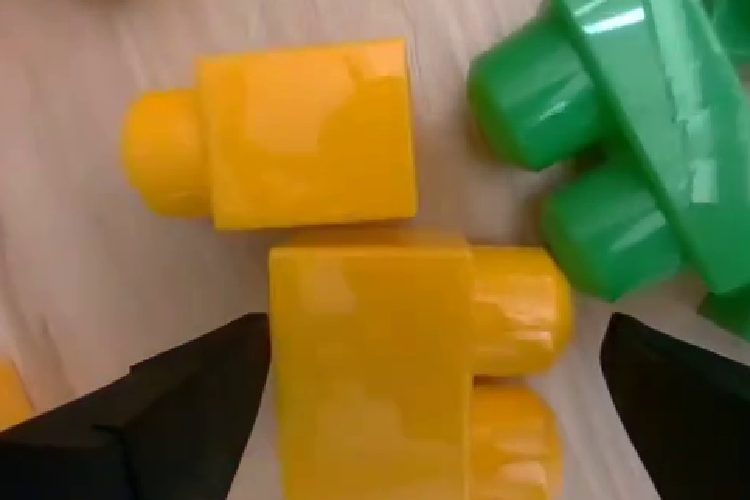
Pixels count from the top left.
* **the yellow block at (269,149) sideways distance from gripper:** 0.033 metres left
